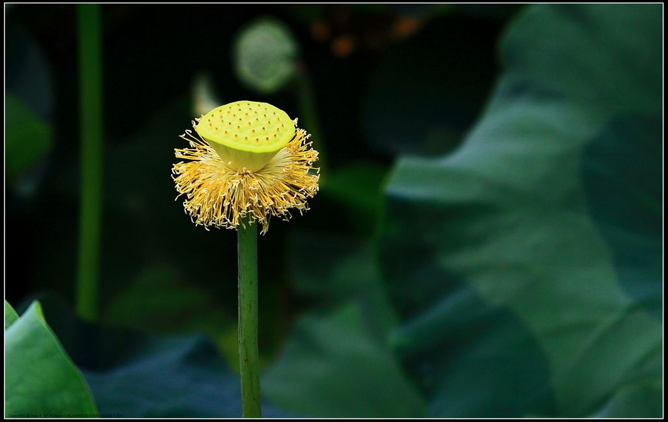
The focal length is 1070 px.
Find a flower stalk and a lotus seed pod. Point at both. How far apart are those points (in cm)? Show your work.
Flower stalk: pixel (248, 320), depth ≈ 57.2 cm
Lotus seed pod: pixel (246, 133), depth ≈ 55.7 cm
Gap in the image plane ≈ 10.0 cm
Depth gap = 57.2 - 55.7 = 1.5 cm
Straight-line distance = √(gap in the image plane² + depth gap²) = √(10.0² + 1.5²) = 10.1 cm
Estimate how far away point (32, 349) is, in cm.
58.8
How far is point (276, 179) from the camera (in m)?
0.583
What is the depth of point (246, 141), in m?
0.554
